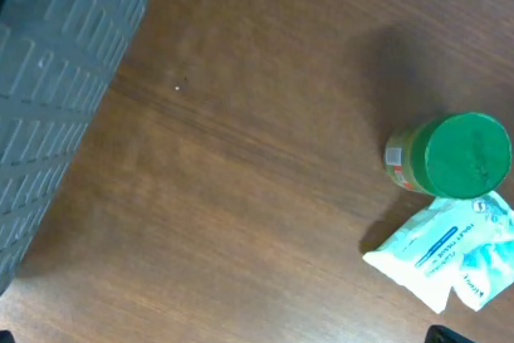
Tapping the small packet near (458, 249) on its right edge sends it which way, away from the centre or toward the centre of the image? Toward the centre
Would the green-lidded jar be cut away before the middle if you cropped the photo bit by bit from its right side? Yes
